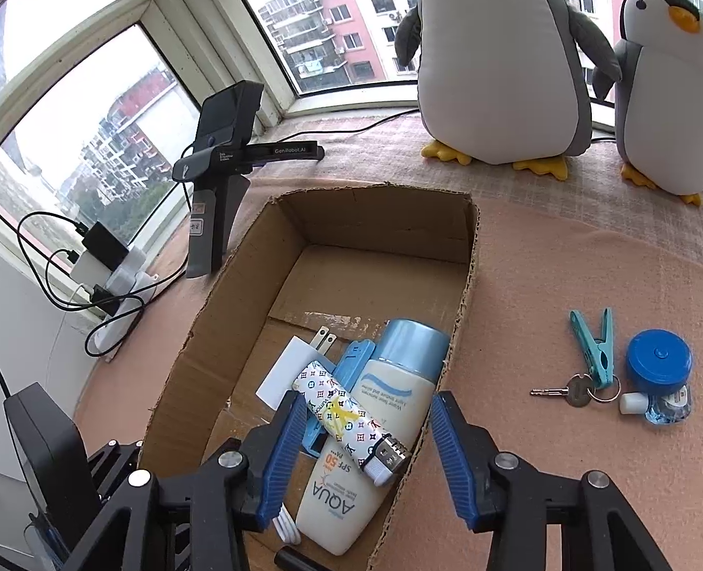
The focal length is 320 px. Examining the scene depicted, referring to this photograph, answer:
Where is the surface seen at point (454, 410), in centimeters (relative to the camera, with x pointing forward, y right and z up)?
(9.6, 3.4, -4.1)

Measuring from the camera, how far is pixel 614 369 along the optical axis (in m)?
0.146

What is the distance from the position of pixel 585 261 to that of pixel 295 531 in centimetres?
27.4

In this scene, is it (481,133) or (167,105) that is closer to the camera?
(481,133)

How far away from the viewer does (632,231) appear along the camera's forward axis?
189 mm

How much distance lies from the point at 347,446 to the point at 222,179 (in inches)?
11.41

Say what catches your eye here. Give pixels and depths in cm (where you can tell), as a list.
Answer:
- pink cloth-covered counter [600, 277]: 18.1 cm
- ring [571, 392]

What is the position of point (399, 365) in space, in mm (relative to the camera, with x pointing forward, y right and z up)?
(167, 25, -42)

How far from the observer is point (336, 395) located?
0.162m

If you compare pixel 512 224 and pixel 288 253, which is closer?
pixel 512 224

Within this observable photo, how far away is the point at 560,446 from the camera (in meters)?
0.138

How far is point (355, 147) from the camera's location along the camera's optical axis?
0.379 meters

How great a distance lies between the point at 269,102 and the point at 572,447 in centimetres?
60.6

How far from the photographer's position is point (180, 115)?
1.450 feet

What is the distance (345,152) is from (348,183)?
0.073 metres

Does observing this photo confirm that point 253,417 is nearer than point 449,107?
Yes

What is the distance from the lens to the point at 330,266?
26.6cm

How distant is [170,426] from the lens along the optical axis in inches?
7.35
